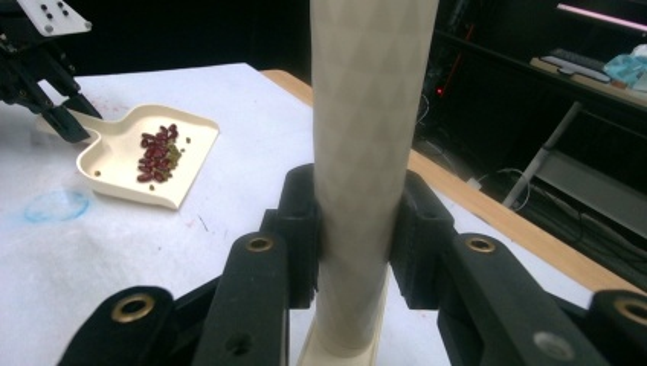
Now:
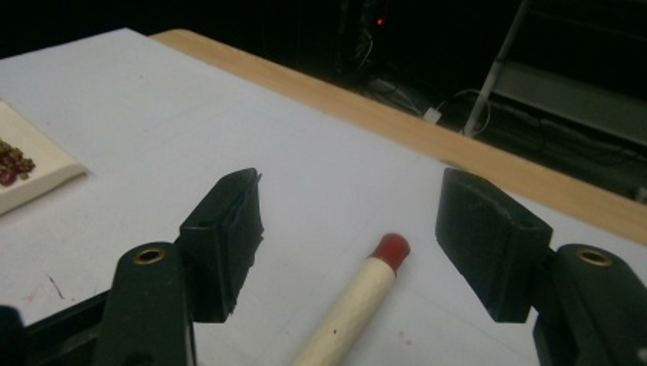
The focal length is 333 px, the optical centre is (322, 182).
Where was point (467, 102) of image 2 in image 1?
[509, 181]
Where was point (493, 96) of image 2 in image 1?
[536, 180]
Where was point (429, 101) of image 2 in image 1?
[472, 172]
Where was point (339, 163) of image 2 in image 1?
hidden
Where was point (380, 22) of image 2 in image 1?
[440, 91]
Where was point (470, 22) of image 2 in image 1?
[524, 108]
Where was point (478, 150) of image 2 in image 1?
[503, 212]
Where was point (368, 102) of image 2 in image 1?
[420, 157]
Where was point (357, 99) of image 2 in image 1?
[412, 153]
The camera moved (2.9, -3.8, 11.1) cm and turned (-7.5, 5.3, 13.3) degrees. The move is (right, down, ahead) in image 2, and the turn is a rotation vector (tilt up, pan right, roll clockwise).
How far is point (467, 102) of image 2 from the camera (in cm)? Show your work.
Match in image 1: (509, 181)
Lens distortion: small
Corrected for the turn = (509, 181) rotated by (7.5, -5.3, -13.3) degrees = (463, 100)
Parallax in x = 463 − 467 = -4 px, too small to triangulate
Depth ≈ 163.0 cm
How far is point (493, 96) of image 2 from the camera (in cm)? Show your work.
Match in image 1: (536, 180)
Lens distortion: small
Corrected for the turn = (536, 180) rotated by (7.5, -5.3, -13.3) degrees = (488, 93)
Parallax in x = 488 − 493 = -5 px, too small to triangulate
Depth ≈ 154.0 cm
